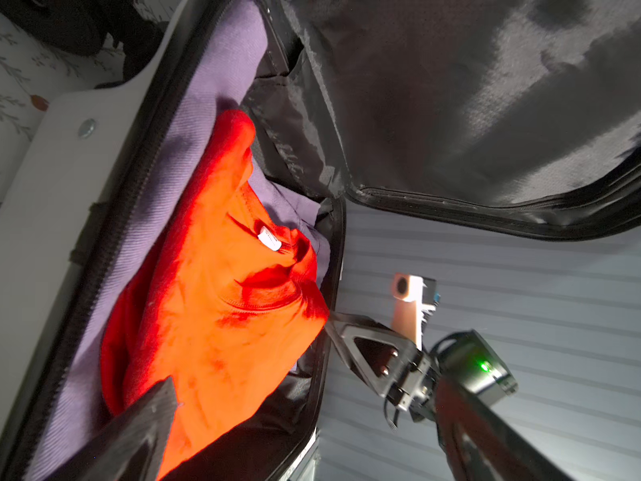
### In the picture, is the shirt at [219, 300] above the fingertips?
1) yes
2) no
1

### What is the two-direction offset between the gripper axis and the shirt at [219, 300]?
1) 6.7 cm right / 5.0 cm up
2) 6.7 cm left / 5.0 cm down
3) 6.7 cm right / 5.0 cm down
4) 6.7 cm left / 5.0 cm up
2

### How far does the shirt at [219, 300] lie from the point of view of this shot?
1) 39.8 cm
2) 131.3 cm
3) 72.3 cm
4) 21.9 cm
4

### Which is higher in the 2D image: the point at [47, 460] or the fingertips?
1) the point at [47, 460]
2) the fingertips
2

